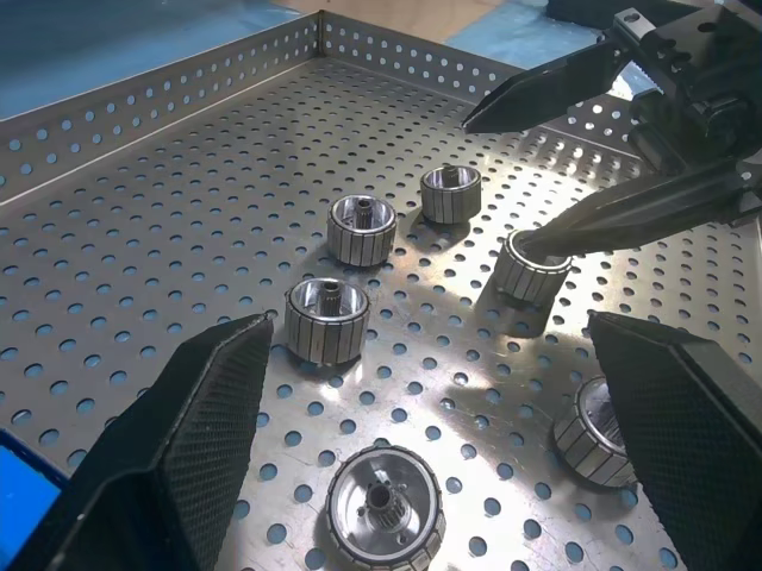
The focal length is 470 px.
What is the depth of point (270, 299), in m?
0.22
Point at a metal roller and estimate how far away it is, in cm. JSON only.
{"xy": [326, 308], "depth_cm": 19.0}
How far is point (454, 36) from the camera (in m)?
0.54
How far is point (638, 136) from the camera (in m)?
0.20
